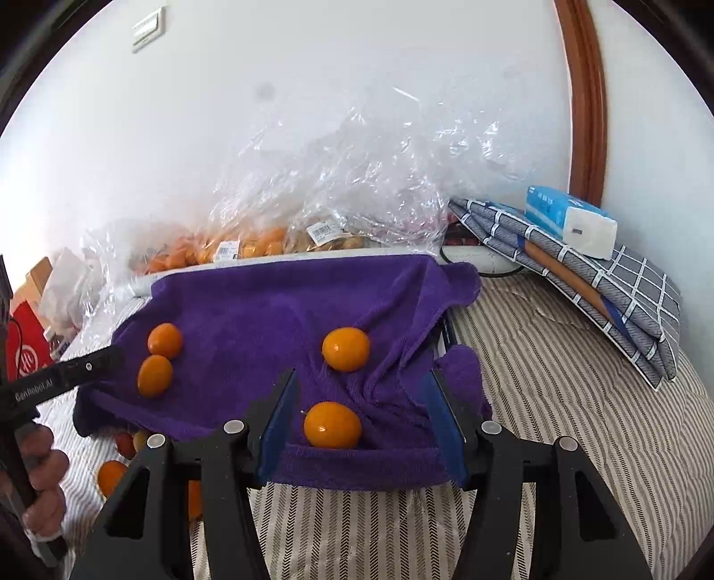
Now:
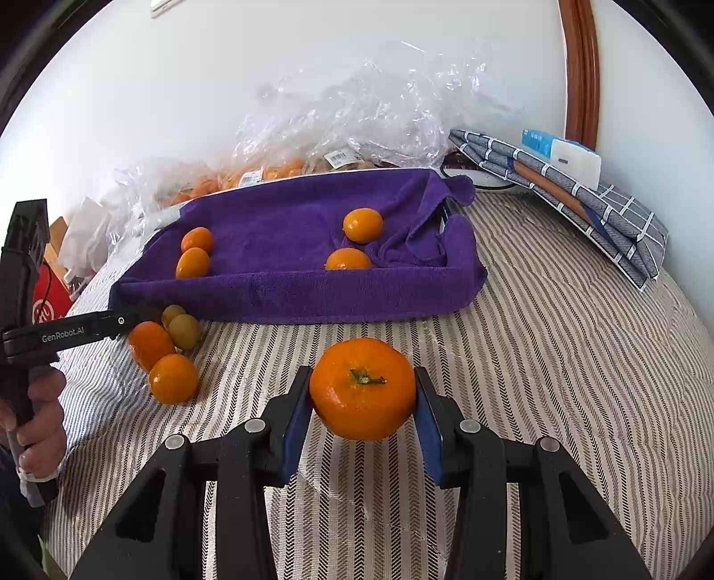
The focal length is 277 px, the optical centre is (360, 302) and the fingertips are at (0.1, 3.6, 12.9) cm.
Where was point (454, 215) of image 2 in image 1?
[457, 344]
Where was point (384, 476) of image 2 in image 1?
out of view
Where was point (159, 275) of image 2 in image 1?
[125, 377]
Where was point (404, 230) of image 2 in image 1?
[396, 353]
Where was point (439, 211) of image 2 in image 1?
[438, 327]
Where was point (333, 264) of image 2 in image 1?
[312, 428]
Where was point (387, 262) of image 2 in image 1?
[374, 405]
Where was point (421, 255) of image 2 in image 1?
[415, 398]
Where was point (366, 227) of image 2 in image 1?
[349, 354]
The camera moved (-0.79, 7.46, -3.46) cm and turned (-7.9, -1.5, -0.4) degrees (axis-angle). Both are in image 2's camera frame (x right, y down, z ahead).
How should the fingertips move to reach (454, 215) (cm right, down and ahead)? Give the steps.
Match in image 1: (457, 344)
Lens distortion: too large to triangulate
Depth by eye: about 20.3 cm
Right of the camera: about 7.5 cm
Down from the camera: about -6.9 cm
Offset = (right, down, depth) - fingertips = (7.5, -6.9, 20.3) - (0.1, 3.6, 12.9) = (7.4, -10.5, 7.4) cm
Between the fingers? no
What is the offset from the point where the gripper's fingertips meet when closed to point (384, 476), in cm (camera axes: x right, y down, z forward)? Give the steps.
Match in image 1: out of view, so can't triangulate
Depth by eye: about 11.0 cm
Right of the camera: about 1.1 cm
Down from the camera: about 8.1 cm
Offset = (right, down, depth) - fingertips = (1.1, 8.1, 11.0) - (0.1, 3.6, 12.9) = (1.0, 4.5, -1.9) cm
Between the fingers? no
